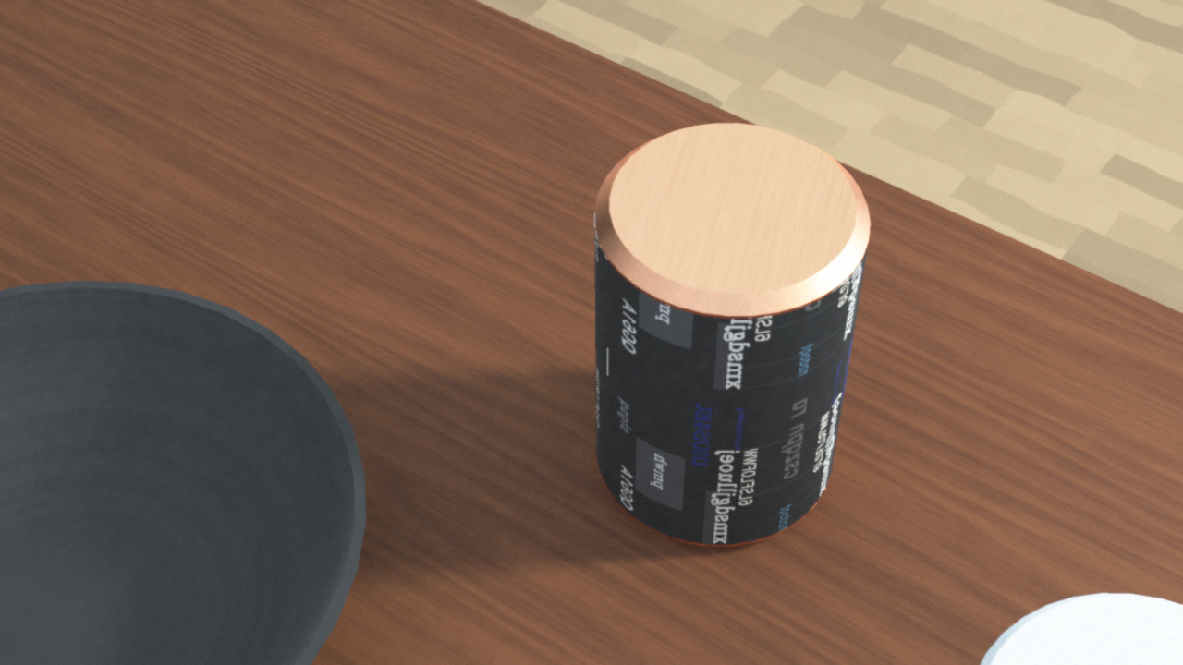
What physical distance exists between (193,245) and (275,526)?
14.3 cm

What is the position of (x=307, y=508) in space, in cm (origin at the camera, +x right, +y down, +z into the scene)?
(-8.2, 5.1, 49.0)

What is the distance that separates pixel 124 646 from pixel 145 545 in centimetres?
3.5

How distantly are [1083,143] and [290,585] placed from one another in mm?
1421

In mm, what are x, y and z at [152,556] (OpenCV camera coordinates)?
(-131, 67, 505)

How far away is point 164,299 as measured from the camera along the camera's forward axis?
51.4cm

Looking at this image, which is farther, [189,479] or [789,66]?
[789,66]

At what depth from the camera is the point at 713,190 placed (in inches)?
17.92

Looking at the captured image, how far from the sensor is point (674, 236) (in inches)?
17.46

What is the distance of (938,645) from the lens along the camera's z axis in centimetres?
48.7

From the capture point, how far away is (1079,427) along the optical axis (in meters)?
0.540

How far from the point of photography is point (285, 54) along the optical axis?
0.670 m

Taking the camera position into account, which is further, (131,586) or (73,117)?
(73,117)

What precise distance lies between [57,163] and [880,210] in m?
0.303

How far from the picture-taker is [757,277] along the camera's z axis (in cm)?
43.3

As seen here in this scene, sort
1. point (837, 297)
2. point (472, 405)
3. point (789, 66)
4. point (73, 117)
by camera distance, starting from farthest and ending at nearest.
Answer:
point (789, 66)
point (73, 117)
point (472, 405)
point (837, 297)

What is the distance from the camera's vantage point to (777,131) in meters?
0.471
